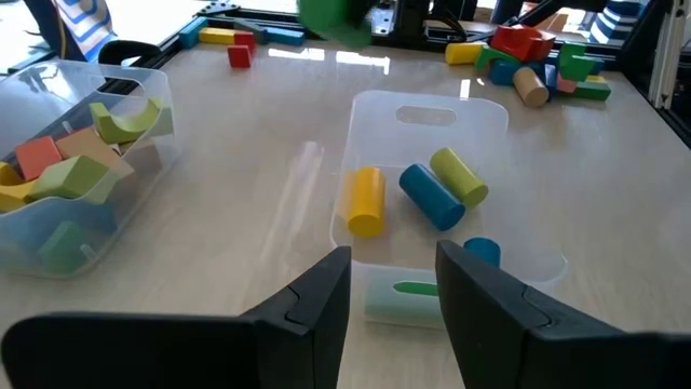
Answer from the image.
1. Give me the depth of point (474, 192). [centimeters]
roughly 30.8 centimeters
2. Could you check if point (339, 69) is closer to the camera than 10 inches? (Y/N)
N
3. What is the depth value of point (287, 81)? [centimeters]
roughly 49.3 centimeters
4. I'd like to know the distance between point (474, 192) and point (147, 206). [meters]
roughly 0.296 meters
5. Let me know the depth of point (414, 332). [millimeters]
roughly 247 millimeters
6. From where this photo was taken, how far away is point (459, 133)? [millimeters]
roughly 344 millimeters
